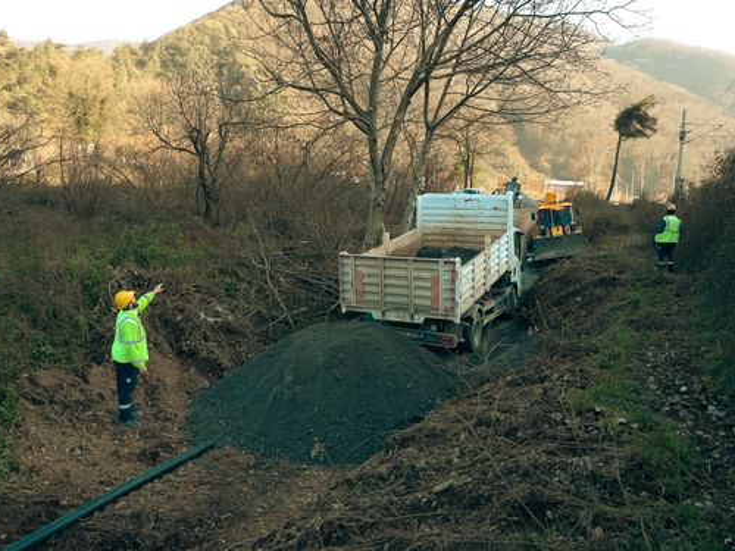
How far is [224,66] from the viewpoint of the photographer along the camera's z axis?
19.3m

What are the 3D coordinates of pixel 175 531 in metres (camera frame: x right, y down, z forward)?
(-1.69, 2.25, 5.76)

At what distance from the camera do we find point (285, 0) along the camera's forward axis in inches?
524

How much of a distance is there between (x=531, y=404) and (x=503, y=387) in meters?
1.13

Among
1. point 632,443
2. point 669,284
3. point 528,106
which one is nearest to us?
point 632,443

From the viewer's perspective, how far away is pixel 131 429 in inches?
318

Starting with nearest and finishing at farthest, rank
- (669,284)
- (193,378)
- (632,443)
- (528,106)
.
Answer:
(632,443)
(193,378)
(669,284)
(528,106)

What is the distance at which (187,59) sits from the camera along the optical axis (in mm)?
42777

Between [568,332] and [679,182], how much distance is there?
17.7m

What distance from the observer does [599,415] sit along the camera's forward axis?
6.15 metres

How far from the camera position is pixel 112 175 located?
17051mm

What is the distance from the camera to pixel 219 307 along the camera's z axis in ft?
37.5

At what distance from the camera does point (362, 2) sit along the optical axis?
13.2 meters

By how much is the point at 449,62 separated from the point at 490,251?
182 inches

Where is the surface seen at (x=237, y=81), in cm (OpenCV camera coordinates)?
(-347, -517, 1746)

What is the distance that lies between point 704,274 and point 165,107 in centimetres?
1371

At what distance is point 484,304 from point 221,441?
584cm

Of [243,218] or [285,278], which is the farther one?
[243,218]

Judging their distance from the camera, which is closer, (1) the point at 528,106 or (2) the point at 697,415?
(2) the point at 697,415

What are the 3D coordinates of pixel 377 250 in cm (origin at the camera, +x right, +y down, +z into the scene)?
(17, -45, 1175)

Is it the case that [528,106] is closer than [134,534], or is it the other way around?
[134,534]

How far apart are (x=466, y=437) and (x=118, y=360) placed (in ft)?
14.4

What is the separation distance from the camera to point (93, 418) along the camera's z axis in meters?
8.10
